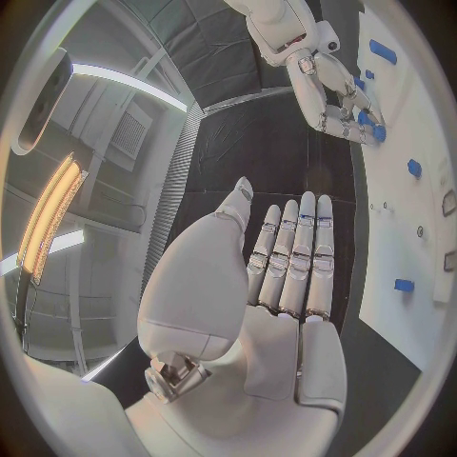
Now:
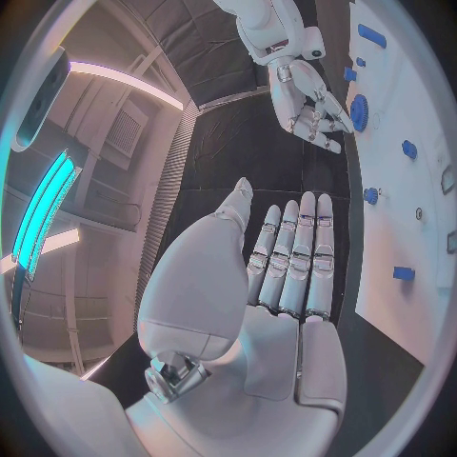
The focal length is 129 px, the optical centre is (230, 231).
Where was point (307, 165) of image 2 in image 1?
[311, 168]
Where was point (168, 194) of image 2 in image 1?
[173, 196]
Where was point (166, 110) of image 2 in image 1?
[170, 112]
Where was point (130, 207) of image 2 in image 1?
[135, 208]
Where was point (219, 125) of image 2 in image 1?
[224, 127]
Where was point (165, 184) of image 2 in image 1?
[170, 186]
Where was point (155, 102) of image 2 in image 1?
[159, 104]
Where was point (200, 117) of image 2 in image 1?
[205, 119]
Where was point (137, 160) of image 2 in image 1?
[142, 162]
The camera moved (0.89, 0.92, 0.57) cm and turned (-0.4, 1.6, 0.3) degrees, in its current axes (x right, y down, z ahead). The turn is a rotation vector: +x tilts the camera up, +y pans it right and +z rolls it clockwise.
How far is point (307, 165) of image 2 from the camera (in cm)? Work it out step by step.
In image 1: (311, 168)
Lens distortion: too large to triangulate
Depth by eye ≈ 62.8 cm
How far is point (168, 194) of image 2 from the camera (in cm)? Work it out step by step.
In image 1: (173, 196)
Lens distortion: too large to triangulate
Depth by eye ≈ 118.7 cm
